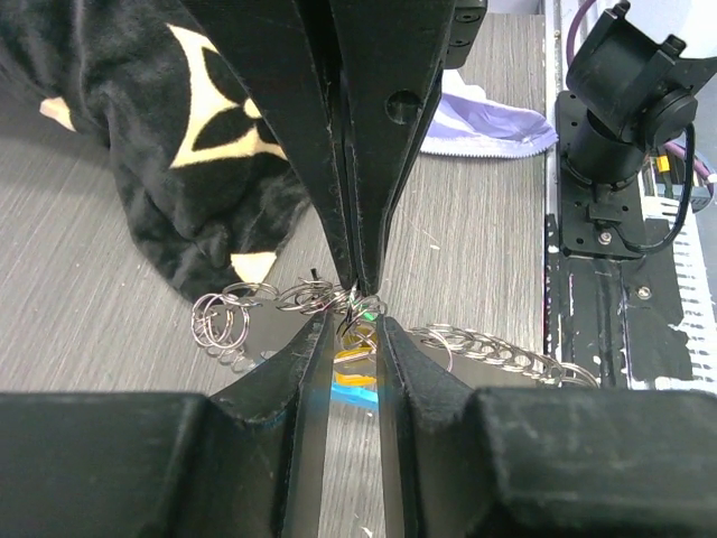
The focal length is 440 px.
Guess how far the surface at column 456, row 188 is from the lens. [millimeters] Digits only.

430

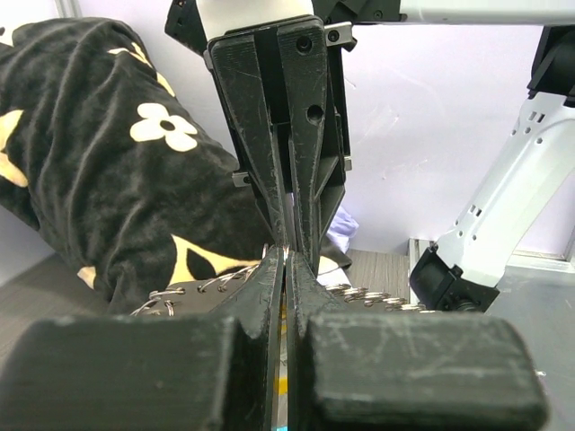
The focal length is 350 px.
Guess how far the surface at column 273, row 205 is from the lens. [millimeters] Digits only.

174

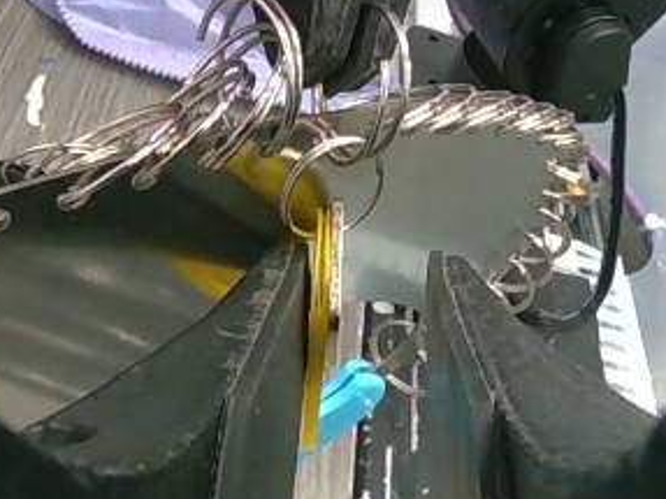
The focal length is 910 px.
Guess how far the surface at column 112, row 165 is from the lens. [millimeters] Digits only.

115

